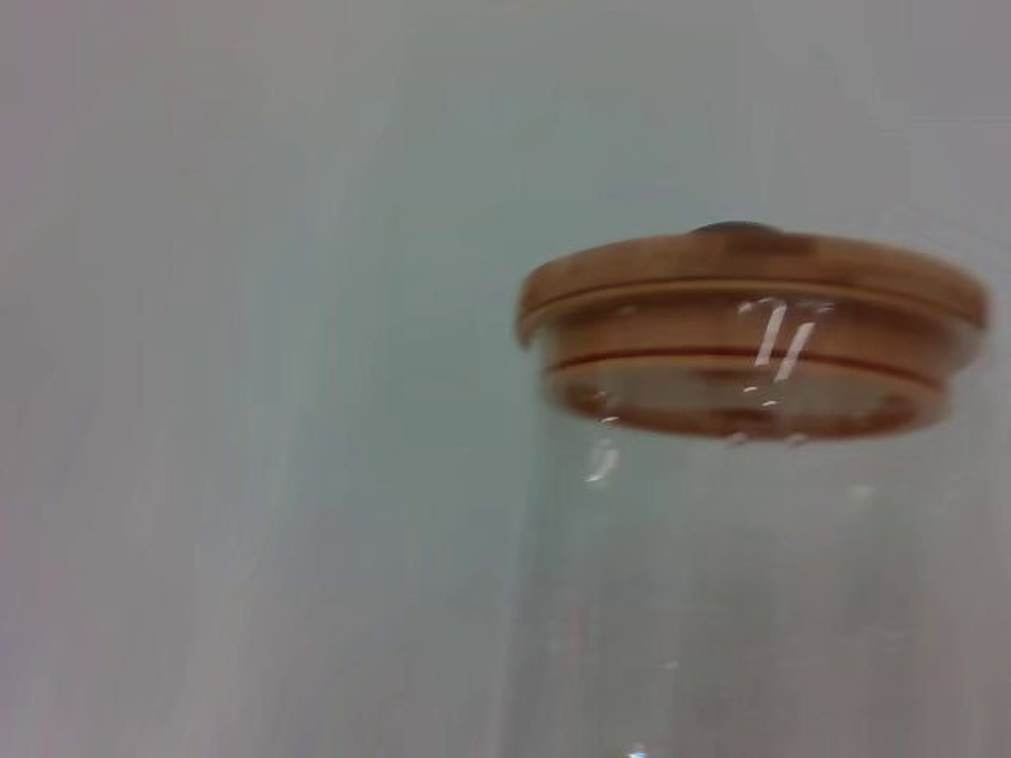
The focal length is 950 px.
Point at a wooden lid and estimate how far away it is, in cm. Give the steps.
Pixel: (680, 330)
Edges: (519, 322), (978, 337)
Size in pixels = sqrt((978 - 519)^2 + (337 - 322)^2) = 459 px
Physical size ≈ 14.4 cm
Distance = focal length * physical size / size in pixels = 950 * 14.4 / 459 = 29.8 cm
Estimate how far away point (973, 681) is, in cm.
38.3
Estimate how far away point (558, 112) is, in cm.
48.2
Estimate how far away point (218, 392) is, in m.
0.43
